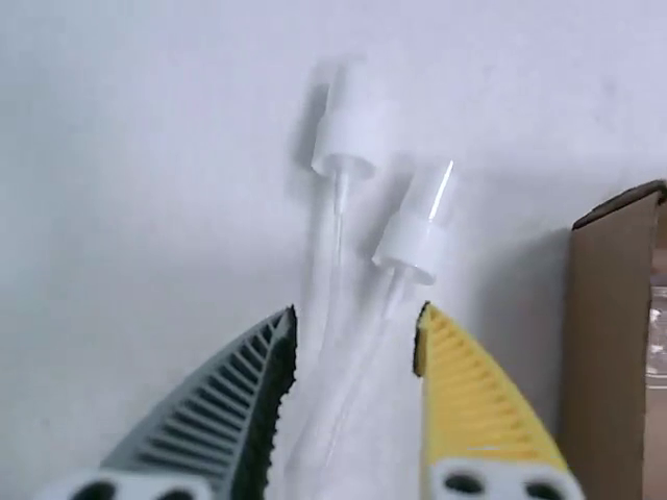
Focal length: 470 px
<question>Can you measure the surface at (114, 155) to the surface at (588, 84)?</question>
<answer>That's roughly 19.3 centimeters.</answer>
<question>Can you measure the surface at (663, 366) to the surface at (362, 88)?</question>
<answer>That's roughly 14.9 centimeters.</answer>
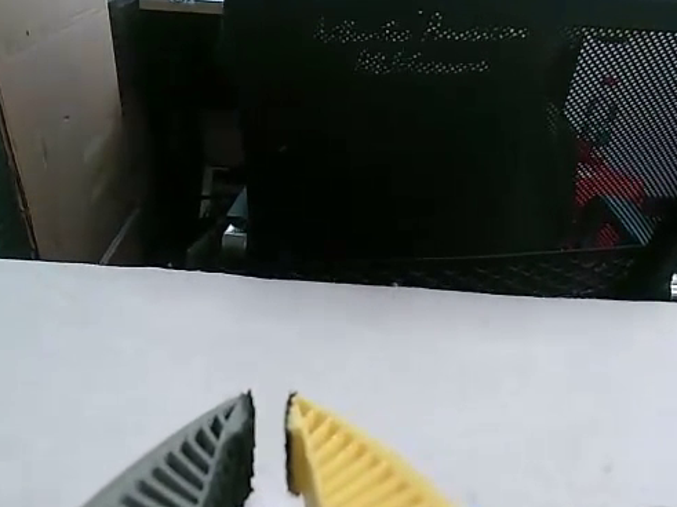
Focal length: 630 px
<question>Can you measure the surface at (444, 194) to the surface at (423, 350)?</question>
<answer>That's roughly 22.3 centimeters.</answer>
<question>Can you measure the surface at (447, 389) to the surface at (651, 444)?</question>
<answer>That's roughly 9.5 centimeters.</answer>
